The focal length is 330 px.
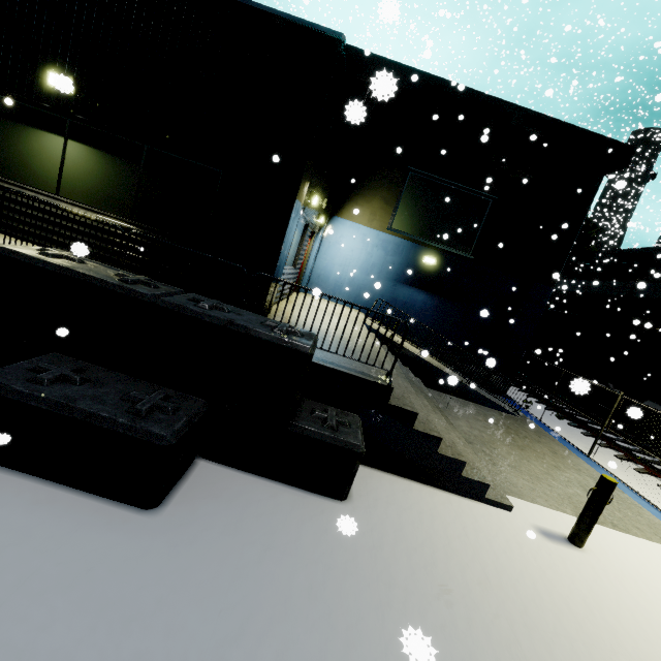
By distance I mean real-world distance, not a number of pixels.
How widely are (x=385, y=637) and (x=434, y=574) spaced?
41.0 inches

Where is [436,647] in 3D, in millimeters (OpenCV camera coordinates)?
(912, 2726, 2846)

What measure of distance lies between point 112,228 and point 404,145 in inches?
460

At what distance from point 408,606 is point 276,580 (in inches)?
51.0

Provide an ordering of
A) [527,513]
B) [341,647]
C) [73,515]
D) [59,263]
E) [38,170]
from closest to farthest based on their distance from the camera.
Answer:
1. [341,647]
2. [73,515]
3. [59,263]
4. [527,513]
5. [38,170]

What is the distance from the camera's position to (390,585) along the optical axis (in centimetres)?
331

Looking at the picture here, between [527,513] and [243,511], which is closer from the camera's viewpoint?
[243,511]

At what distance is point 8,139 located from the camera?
6.27m

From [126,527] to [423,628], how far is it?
2.83 meters

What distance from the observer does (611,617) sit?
3836 millimetres

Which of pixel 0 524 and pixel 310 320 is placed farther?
pixel 310 320

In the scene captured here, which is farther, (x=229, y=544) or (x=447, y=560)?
(x=447, y=560)

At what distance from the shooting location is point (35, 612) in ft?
7.22

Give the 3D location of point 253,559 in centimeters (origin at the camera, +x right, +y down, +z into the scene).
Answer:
(-72, 213, 308)

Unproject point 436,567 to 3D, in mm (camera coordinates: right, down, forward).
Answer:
(1187, 2657, 3705)

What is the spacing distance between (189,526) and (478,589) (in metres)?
3.14

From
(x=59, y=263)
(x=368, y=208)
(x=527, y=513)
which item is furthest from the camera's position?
(x=368, y=208)

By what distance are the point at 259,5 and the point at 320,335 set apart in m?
5.73

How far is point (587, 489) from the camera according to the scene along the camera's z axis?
758 cm

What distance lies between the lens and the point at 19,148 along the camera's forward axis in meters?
6.29

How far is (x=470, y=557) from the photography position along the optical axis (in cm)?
403

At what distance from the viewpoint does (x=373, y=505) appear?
4.38 meters

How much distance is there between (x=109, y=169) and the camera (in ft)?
20.7
